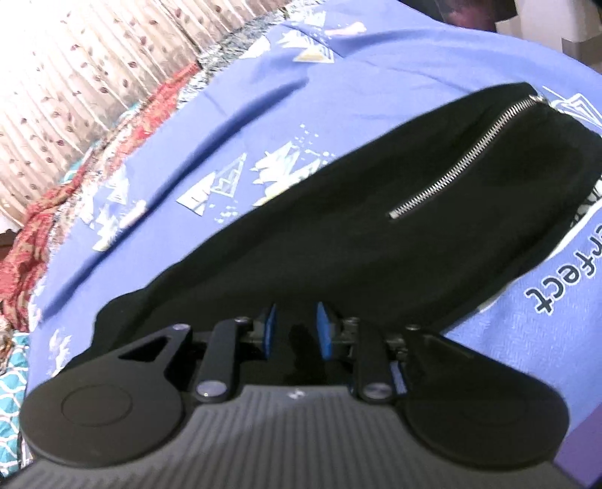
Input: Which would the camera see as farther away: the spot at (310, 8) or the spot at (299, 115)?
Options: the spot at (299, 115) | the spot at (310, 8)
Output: the spot at (310, 8)
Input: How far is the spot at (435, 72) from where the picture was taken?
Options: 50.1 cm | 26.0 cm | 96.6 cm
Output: 26.0 cm
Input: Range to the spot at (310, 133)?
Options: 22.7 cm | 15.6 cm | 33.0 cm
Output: 33.0 cm
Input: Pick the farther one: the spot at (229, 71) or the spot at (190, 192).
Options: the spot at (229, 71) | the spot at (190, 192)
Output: the spot at (229, 71)
